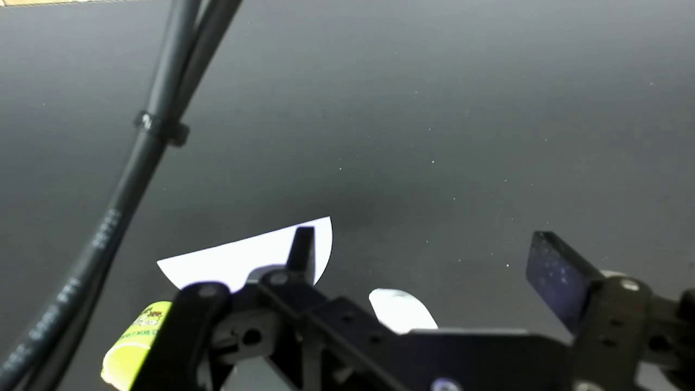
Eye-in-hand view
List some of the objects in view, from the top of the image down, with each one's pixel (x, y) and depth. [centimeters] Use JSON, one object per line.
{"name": "white semicircular paper", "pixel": [231, 264], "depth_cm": 57.1}
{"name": "yellow green cup", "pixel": [121, 364], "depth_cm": 51.2}

